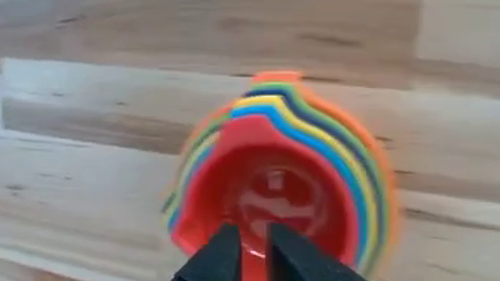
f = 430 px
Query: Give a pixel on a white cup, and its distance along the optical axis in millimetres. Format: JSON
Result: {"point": null, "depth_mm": null}
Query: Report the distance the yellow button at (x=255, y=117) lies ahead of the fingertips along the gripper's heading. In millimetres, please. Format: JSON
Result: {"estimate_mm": null}
Query: L/R offset to the red cup at (x=272, y=205) from the tips in millimetres? Format: JSON Count right as positive.
Result: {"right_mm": 10}
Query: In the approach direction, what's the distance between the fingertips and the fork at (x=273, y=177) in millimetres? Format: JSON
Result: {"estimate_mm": null}
